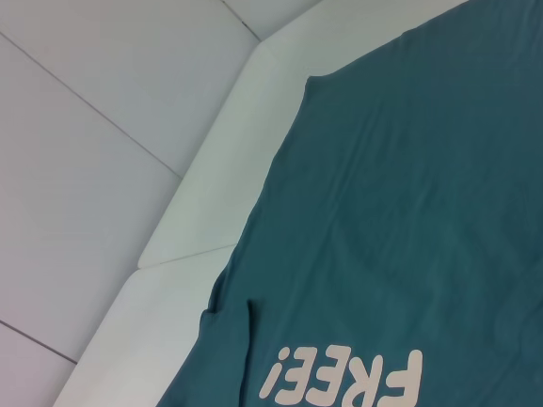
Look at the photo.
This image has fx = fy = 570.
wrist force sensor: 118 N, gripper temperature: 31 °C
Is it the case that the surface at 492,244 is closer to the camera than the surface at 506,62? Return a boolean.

True

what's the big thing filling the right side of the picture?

it's a dark teal piece of fabric, probably a t-shirt.

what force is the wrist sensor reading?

118 N

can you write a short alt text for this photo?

a teal garment with pale printed lettering lies on a white surface beside light grey panels.

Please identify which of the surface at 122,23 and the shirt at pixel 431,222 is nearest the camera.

shirt at pixel 431,222

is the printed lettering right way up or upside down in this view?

upside down

